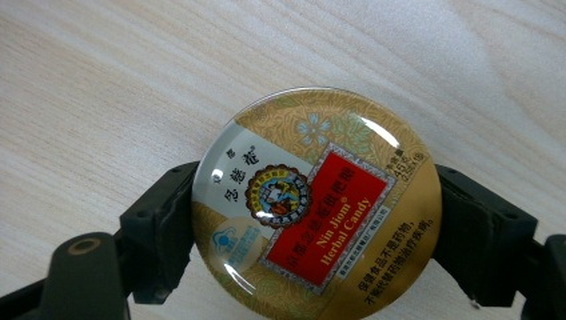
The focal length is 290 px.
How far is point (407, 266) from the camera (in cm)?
7.3
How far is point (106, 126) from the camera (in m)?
0.10
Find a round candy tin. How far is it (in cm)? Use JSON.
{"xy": [317, 211], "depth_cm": 7.1}
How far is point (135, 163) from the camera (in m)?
0.10
